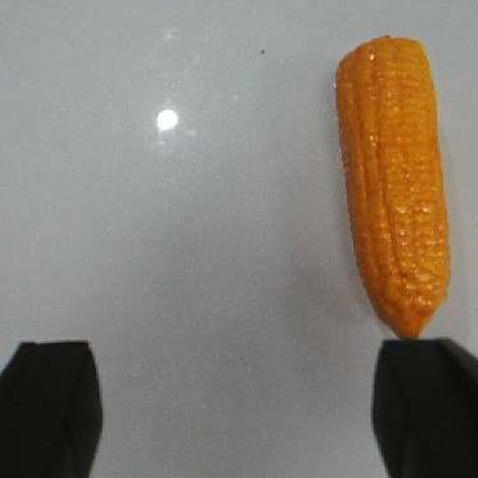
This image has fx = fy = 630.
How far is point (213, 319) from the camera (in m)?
0.294
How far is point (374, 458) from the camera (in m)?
0.265
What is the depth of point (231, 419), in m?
0.278
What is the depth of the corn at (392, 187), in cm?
25.3
